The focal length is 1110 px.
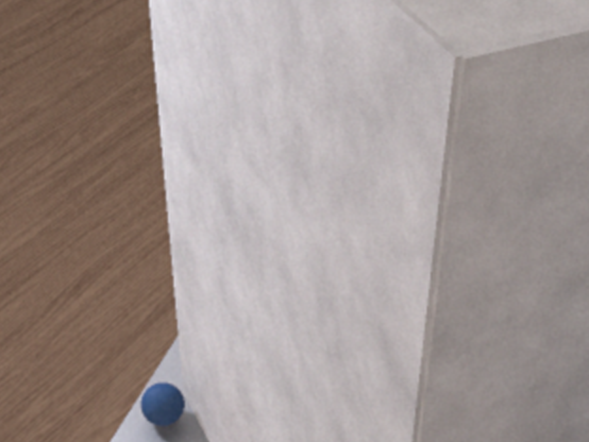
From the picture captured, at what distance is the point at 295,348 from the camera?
82.7cm

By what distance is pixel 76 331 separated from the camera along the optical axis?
2.613 meters

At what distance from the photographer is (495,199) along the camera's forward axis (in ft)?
1.851

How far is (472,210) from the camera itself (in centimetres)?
56.2

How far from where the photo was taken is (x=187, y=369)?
46.72 inches

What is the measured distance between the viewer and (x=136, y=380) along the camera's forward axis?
97.93 inches
